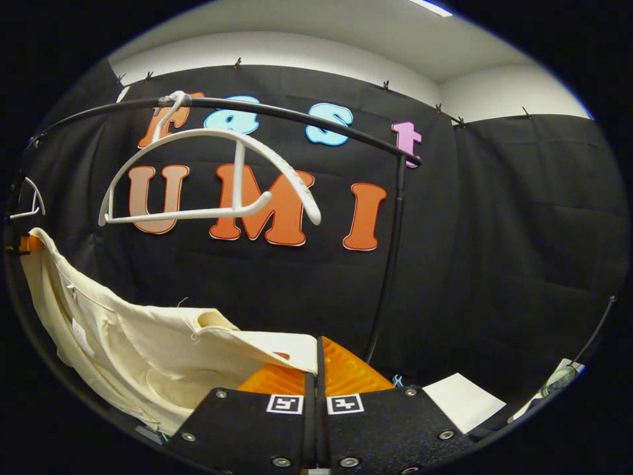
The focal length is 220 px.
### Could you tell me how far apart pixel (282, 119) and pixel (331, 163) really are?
12.0 inches.

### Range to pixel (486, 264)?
31.1 inches.

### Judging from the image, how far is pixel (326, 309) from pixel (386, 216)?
20.3 inches.

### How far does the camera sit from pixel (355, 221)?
32.9 inches.

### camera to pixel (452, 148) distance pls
37.1 inches.

